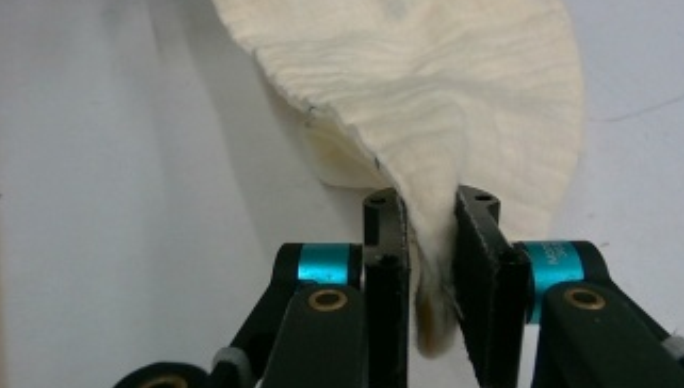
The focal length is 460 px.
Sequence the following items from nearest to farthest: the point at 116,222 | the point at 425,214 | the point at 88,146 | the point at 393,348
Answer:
1. the point at 393,348
2. the point at 425,214
3. the point at 116,222
4. the point at 88,146

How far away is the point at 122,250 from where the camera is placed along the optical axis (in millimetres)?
187

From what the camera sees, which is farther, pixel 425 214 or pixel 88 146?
pixel 88 146

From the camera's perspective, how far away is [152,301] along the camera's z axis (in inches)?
6.84

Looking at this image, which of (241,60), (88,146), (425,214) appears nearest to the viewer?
(425,214)

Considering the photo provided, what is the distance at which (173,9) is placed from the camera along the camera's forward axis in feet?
0.931

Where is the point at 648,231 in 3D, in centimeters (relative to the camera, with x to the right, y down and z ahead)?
(13.5, 1.6, 19.3)

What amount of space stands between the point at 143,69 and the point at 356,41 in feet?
0.393

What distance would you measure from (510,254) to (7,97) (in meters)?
0.256

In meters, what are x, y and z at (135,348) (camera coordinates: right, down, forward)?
(-0.071, 0.053, 0.163)

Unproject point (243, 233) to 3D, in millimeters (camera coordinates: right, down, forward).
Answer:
(-39, 16, 191)

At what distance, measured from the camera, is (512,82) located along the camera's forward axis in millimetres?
195

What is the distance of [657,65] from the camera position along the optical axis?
265 millimetres

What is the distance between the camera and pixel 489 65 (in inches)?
7.73

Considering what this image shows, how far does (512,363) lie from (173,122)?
19.7 centimetres

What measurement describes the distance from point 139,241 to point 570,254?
0.539ft

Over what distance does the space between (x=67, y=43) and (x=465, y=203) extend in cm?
25.5

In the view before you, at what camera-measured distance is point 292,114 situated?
233mm

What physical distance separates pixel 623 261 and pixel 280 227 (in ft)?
0.472

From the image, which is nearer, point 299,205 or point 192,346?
point 192,346

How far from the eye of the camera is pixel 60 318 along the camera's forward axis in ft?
0.558

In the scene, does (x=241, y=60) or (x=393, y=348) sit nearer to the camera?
(x=393, y=348)

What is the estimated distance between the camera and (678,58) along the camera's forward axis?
0.883 ft
